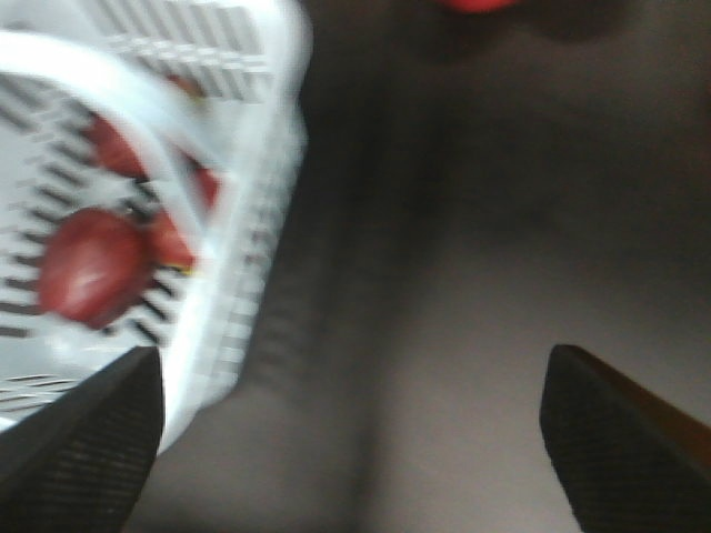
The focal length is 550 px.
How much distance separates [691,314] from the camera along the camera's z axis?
0.393 meters

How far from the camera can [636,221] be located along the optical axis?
1.353 feet

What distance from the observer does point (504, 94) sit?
1.472ft

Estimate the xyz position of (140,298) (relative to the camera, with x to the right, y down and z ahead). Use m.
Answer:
(-0.156, 0.033, 0.403)

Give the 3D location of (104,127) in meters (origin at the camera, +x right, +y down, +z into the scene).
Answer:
(-0.181, -0.092, 0.402)

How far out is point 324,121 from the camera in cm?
45.8

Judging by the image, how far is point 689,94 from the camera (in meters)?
0.431

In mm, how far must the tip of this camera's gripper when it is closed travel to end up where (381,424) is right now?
290

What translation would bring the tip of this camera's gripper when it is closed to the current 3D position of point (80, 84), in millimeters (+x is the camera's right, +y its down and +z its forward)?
(-98, -90, 78)

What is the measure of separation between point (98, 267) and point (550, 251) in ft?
1.046

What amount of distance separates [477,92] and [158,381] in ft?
1.304

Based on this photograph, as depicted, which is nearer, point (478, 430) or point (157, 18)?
point (157, 18)

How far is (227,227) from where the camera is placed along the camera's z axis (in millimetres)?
281

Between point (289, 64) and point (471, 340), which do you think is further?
point (471, 340)

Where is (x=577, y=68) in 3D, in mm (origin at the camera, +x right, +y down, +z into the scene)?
(179, -149, 447)

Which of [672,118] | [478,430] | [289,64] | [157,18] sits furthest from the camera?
[672,118]

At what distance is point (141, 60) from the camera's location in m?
0.410

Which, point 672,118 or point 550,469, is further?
point 672,118

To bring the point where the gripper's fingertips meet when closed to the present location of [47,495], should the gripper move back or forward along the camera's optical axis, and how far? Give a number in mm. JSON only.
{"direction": "back", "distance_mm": 44}

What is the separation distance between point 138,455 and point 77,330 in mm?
344

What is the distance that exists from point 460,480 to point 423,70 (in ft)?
1.049

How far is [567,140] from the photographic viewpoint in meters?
0.433

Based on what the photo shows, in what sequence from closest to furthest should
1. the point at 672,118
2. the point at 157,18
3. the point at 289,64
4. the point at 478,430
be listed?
the point at 289,64, the point at 157,18, the point at 478,430, the point at 672,118

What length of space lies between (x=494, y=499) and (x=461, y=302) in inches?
5.31

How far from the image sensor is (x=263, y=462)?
39.6cm

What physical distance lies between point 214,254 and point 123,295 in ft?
0.452

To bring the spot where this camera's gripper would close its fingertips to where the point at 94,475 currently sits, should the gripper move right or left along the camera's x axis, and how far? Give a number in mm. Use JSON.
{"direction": "left", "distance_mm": 43}
